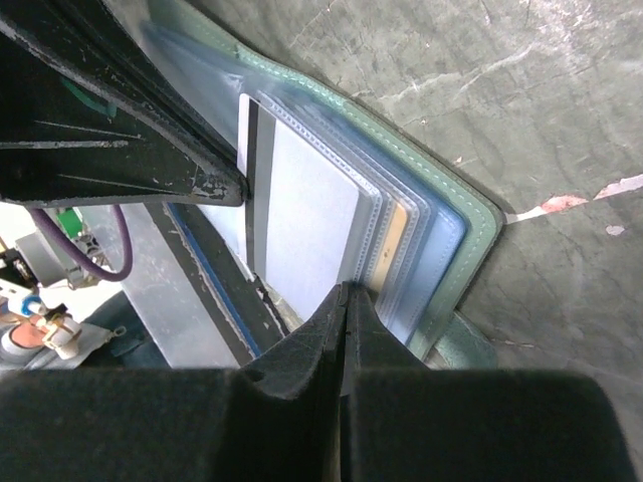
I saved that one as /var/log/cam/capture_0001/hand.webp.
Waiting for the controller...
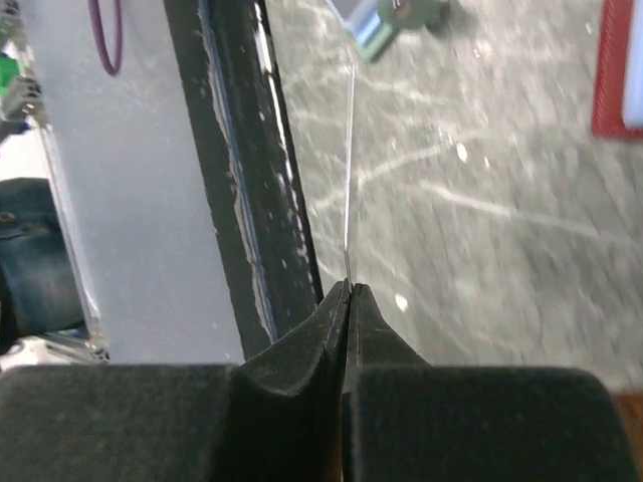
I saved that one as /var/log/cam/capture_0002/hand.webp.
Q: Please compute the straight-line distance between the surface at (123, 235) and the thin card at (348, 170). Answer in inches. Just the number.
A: 15
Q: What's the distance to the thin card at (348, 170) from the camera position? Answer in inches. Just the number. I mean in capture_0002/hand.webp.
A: 12
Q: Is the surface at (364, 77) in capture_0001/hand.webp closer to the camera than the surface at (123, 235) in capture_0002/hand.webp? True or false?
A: true
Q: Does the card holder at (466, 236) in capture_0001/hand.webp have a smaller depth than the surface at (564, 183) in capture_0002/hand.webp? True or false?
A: true
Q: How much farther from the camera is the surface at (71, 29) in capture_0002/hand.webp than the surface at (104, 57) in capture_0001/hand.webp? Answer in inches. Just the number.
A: 17
